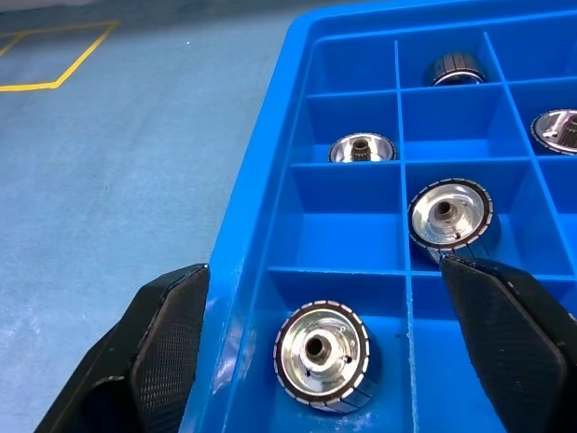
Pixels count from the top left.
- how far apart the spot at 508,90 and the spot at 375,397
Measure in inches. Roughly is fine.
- 6 inches.
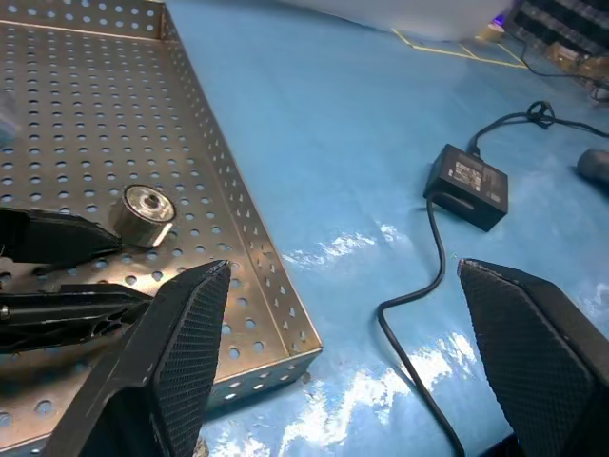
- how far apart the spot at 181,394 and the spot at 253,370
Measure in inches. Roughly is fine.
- 5 inches.
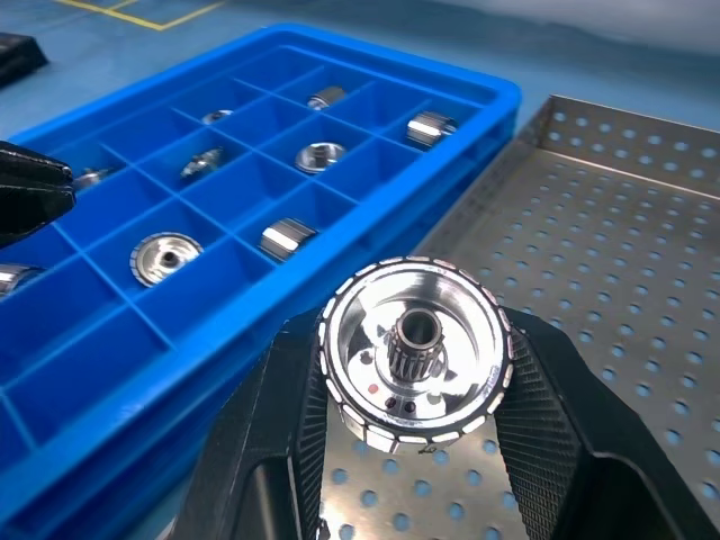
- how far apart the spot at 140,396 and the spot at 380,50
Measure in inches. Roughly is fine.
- 11 inches.
